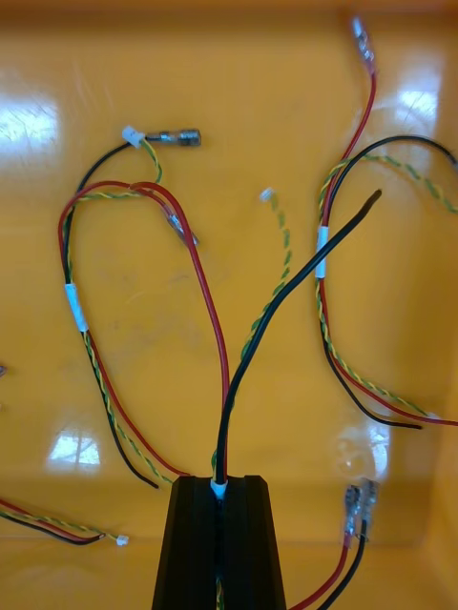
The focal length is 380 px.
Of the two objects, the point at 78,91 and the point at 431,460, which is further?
the point at 431,460

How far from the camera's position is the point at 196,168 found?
6.44 inches

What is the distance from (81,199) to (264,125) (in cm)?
8.6

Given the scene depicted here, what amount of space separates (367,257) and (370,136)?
52 mm

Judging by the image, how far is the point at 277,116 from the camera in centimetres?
15.8

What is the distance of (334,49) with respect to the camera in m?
0.15

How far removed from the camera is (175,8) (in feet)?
0.48

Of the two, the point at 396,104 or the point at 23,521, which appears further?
the point at 23,521

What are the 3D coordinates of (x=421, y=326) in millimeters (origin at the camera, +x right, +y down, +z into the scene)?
(97, 11, 181)

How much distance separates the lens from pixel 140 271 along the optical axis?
176 millimetres

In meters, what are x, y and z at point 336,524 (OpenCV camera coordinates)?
(0.066, 0.125, 0.212)

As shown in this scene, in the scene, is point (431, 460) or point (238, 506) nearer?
point (238, 506)

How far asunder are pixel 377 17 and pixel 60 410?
0.23 metres

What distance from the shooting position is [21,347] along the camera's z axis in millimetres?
186

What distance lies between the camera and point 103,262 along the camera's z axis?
0.573 ft

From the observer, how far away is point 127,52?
0.500 feet

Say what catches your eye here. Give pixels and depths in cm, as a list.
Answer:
- orange bin floor (124, 400): 19.3 cm

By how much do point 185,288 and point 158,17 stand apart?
0.366 feet
